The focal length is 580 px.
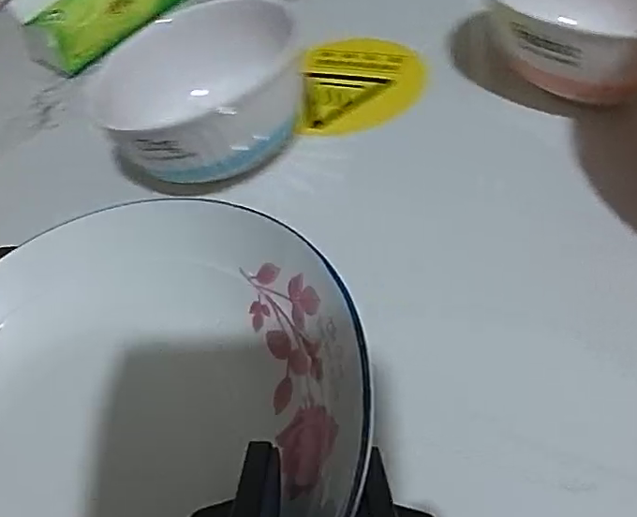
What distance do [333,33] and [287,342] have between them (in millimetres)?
287

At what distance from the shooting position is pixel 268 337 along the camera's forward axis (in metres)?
0.151

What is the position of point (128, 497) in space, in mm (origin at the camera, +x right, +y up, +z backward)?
(-52, -64, -141)

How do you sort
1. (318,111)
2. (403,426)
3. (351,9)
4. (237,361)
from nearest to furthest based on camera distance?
1. (237,361)
2. (403,426)
3. (318,111)
4. (351,9)

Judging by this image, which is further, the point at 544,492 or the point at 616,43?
the point at 616,43

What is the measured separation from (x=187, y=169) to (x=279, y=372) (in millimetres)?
152

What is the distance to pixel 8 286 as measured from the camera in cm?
17.6

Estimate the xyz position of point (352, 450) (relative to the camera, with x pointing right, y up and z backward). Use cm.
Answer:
(0.7, -3.8, -11.0)

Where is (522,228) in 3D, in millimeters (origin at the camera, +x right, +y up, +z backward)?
(89, 14, -240)

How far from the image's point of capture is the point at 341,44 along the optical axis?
0.361 meters

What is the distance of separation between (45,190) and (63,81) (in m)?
0.146

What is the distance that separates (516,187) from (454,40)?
5.29 inches

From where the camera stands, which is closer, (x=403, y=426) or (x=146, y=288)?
(x=146, y=288)

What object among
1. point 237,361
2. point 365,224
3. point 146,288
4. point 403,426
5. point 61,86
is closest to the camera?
point 237,361

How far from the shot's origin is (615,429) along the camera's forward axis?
17.8cm

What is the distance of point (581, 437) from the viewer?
180 mm

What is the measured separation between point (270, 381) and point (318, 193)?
0.486 feet

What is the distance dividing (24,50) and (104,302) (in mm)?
472

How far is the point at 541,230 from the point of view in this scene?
0.238m

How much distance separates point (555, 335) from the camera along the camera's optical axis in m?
0.206

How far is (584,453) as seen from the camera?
177 millimetres

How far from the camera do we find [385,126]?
299 millimetres

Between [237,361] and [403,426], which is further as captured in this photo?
[403,426]
